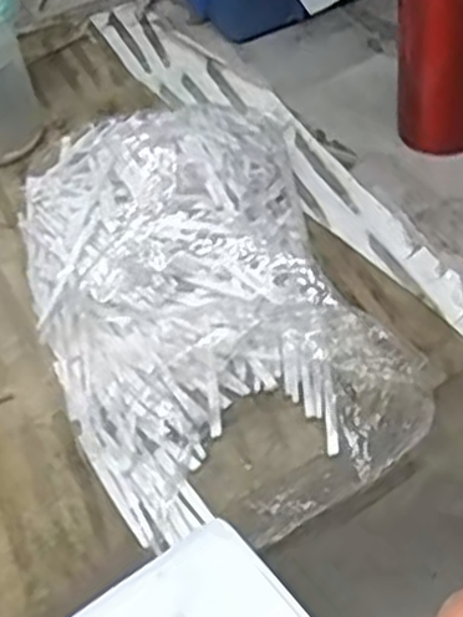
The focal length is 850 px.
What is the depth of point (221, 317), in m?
0.431
